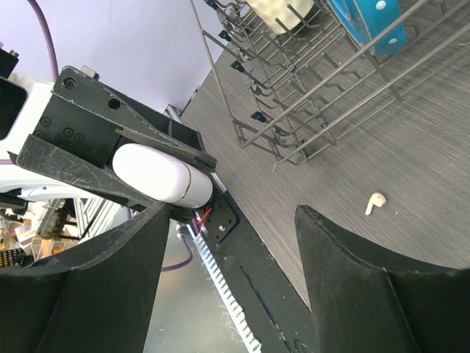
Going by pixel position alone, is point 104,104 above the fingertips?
Yes.
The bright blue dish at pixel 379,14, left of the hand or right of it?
I'd say right.
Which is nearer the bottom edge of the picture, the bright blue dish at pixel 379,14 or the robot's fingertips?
The robot's fingertips are closer to the bottom edge than the bright blue dish at pixel 379,14.
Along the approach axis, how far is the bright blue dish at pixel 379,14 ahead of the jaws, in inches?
Roughly 7.0 inches.
